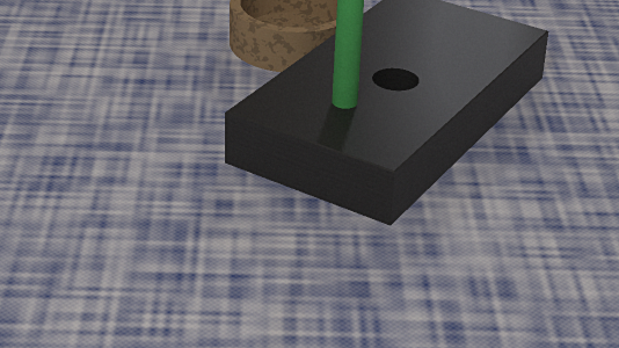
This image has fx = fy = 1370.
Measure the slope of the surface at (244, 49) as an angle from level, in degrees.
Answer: approx. 90 deg
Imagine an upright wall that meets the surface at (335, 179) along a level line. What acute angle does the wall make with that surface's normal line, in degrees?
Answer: approx. 90 deg
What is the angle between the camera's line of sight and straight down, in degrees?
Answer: approx. 57 deg
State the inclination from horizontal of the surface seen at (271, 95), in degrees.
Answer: approx. 0 deg
